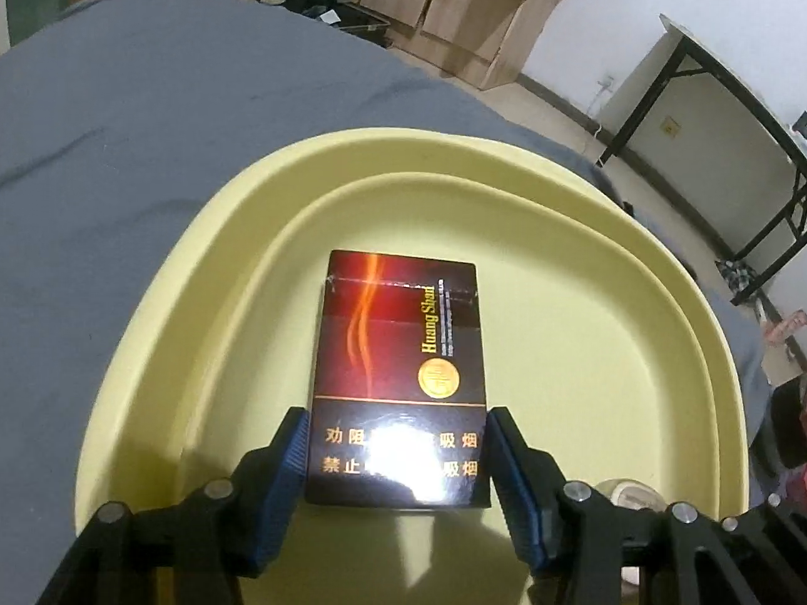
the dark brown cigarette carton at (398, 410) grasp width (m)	0.06
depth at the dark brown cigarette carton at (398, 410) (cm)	13
